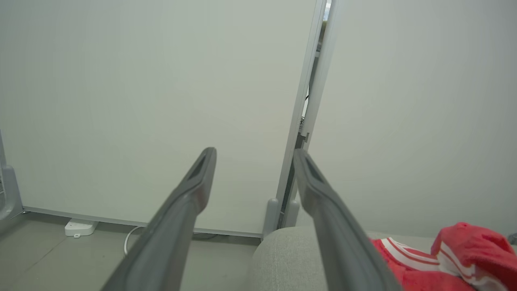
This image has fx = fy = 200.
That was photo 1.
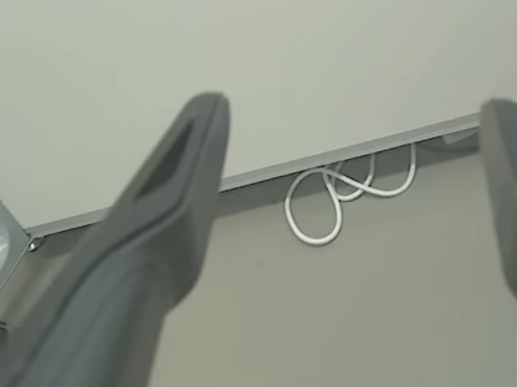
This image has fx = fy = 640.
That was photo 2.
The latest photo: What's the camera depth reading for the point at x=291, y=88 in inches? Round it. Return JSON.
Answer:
{"answer_in": 32}
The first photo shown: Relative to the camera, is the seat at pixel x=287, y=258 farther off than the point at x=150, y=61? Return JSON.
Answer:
{"answer": false}
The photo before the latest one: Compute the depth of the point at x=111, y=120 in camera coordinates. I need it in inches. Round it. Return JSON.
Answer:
{"answer_in": 24}
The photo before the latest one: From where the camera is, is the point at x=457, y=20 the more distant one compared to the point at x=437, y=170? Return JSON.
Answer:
{"answer": false}
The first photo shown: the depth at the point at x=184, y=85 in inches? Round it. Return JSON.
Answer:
{"answer_in": 24}
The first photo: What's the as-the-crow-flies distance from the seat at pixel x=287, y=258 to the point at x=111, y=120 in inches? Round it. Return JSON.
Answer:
{"answer_in": 25}
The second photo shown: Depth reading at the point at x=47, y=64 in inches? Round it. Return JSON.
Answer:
{"answer_in": 34}
